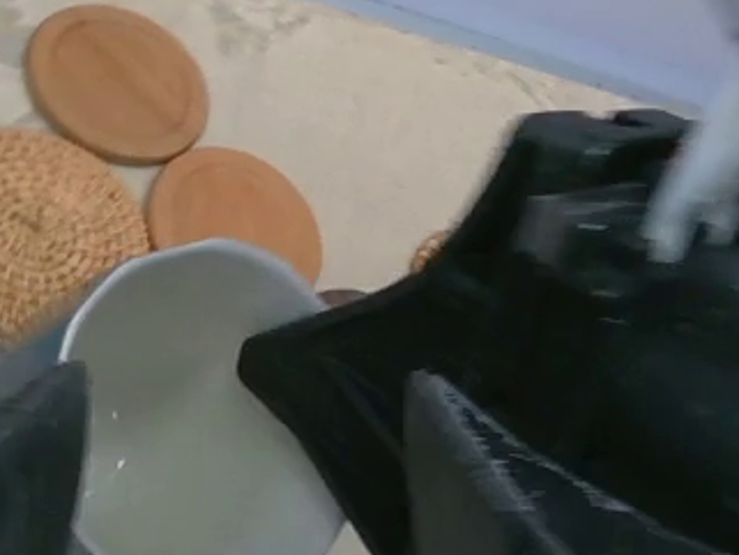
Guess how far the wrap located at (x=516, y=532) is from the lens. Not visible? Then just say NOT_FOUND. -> NOT_FOUND
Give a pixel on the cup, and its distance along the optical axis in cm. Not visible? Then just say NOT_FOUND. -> (x=187, y=422), 24.0 cm
